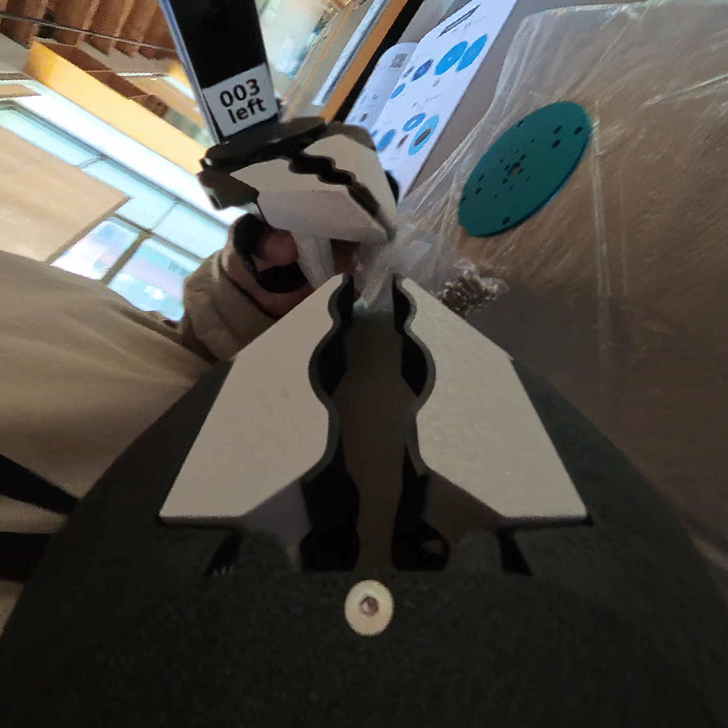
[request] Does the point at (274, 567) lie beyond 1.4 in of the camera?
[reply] yes
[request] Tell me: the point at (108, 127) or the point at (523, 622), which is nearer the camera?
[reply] point at (523, 622)
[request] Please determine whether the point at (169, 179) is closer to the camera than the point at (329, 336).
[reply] no
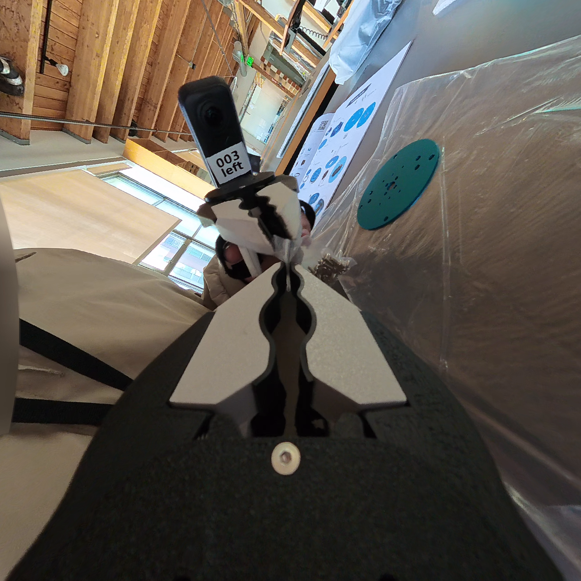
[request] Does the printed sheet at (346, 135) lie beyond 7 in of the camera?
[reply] yes
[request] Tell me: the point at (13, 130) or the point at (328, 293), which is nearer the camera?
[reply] point at (328, 293)
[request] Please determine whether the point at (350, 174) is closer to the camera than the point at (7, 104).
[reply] yes
